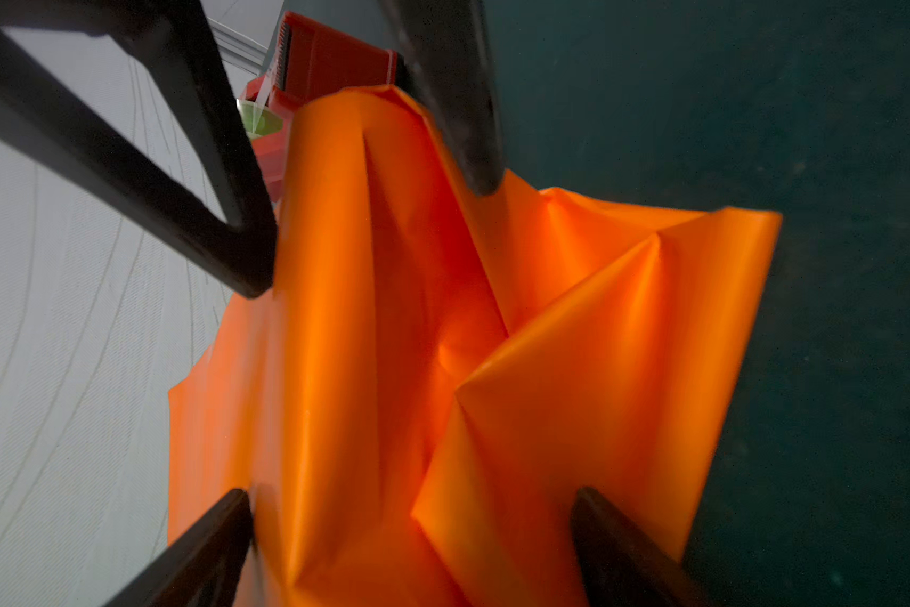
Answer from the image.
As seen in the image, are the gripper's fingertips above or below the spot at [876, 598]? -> Above.
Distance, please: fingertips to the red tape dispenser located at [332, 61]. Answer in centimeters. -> Approx. 18.9cm.
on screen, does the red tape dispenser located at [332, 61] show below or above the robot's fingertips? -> Above.
